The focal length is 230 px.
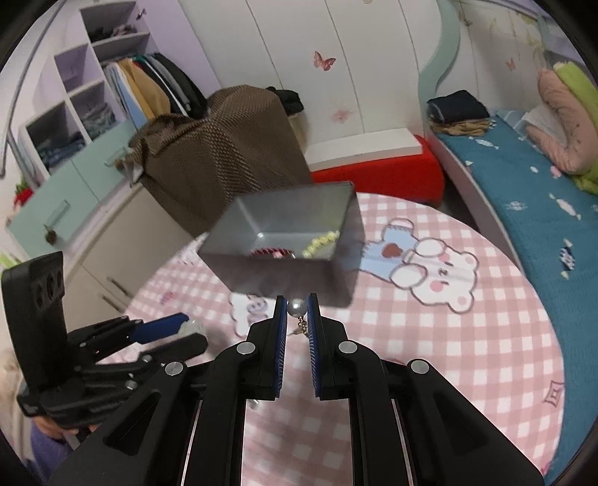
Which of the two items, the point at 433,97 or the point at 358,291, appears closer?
the point at 358,291

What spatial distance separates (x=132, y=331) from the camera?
6.21 inches

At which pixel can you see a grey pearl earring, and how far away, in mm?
[296,307], 128 mm

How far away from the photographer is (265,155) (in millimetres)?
818

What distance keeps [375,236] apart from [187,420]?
0.773 feet

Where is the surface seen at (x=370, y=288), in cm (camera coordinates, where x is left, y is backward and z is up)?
(-7.0, -20.3, -3.6)

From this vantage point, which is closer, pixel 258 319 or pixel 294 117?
pixel 258 319

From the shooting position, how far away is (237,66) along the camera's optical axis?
1.03 meters

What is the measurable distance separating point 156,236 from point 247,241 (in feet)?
2.56

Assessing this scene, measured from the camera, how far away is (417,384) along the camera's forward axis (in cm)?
5.6

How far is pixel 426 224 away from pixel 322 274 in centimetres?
14.5

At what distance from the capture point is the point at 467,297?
156 millimetres

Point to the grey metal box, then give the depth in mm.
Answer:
(284, 239), 289 mm

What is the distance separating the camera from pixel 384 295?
0.19 metres

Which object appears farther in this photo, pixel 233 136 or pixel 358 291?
pixel 233 136

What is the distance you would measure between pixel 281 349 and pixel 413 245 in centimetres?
18.8

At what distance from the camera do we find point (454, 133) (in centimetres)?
83.7

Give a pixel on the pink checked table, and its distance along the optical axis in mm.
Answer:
[467, 355], 125 mm

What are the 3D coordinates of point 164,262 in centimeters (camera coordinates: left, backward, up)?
(56.3, -89.2, -5.8)

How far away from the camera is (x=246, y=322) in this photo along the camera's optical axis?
0.23 metres
